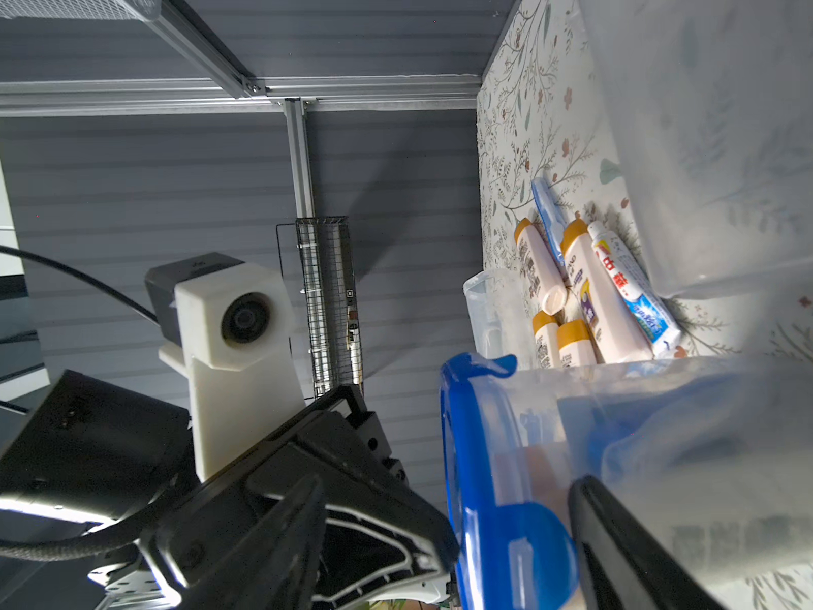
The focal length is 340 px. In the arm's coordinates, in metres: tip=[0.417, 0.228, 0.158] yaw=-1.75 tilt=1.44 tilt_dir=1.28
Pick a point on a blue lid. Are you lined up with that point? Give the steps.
Blue lid: at (516, 566)
Where the gripper would land if lowered vertically: (493, 490)
Error right in the image ≈ 0.012 m
Error up in the image ≈ -0.011 m
Image right, in the arm's axes = (cos(yaw), sin(yaw)) = (cos(-1.75), sin(-1.75)) = (-0.178, -0.984)
Image up, in the arm's axes = (-sin(yaw), cos(yaw)) = (0.984, -0.178)
Move = error right × image right + error up × image up = 0.012 × (-0.178, -0.984) + (-0.011) × (0.984, -0.178) = (-0.013, -0.010) m
New position = tip + move = (0.417, 0.228) + (-0.013, -0.010) = (0.404, 0.218) m
Distance to move = √((-0.013)² + (-0.010)²) = 0.016 m
Lined up (within 0.02 m)? 0.016 < 0.02, so yes
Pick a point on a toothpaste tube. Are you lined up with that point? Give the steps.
Toothpaste tube: at (658, 325)
Where the gripper would land if lowered vertically: (493, 490)
Error right in the image ≈ -0.105 m (measured parallel to the ground, though from here the point appears right of the landing spot)
Error up in the image ≈ -0.005 m (measured parallel to the ground, though from here the point appears above the landing spot)
Image right, in the arm's axes = (cos(yaw), sin(yaw)) = (cos(-1.75), sin(-1.75)) = (-0.178, -0.984)
Image up, in the arm's axes = (-sin(yaw), cos(yaw)) = (0.984, -0.178)
Move = error right × image right + error up × image up = -0.105 × (-0.178, -0.984) + (-0.005) × (0.984, -0.178) = (0.014, 0.104) m
New position = tip + move = (0.417, 0.228) + (0.014, 0.104) = (0.431, 0.332) m
Distance to move = √(0.014² + 0.104²) = 0.105 m
Lined up (within 0.02 m)? 0.105 ≥ 0.02, so no
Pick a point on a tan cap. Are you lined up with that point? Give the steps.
Tan cap: at (573, 331)
Where the gripper would land if lowered vertically: (493, 490)
Error right in the image ≈ -0.192 m (measured parallel to the ground, though from here the point appears right of the landing spot)
Error up in the image ≈ -0.049 m (measured parallel to the ground, though from here the point appears above the landing spot)
Image right, in the arm's axes = (cos(yaw), sin(yaw)) = (cos(-1.75), sin(-1.75)) = (-0.178, -0.984)
Image up, in the arm's axes = (-sin(yaw), cos(yaw)) = (0.984, -0.178)
Move = error right × image right + error up × image up = -0.192 × (-0.178, -0.984) + (-0.049) × (0.984, -0.178) = (-0.014, 0.198) m
New position = tip + move = (0.417, 0.228) + (-0.014, 0.198) = (0.403, 0.426) m
Distance to move = √((-0.014)² + 0.198²) = 0.198 m
Lined up (within 0.02 m)? 0.198 ≥ 0.02, so no
